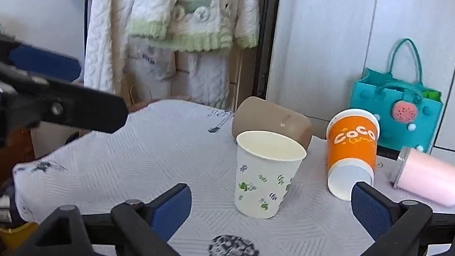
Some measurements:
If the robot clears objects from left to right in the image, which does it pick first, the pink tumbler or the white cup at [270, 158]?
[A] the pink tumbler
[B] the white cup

[B]

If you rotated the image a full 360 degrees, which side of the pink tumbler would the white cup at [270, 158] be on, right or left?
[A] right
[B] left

[B]

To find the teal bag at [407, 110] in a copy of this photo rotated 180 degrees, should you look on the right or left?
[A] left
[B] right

[A]

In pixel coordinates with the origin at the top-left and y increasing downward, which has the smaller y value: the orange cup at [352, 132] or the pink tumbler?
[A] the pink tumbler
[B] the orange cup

[B]

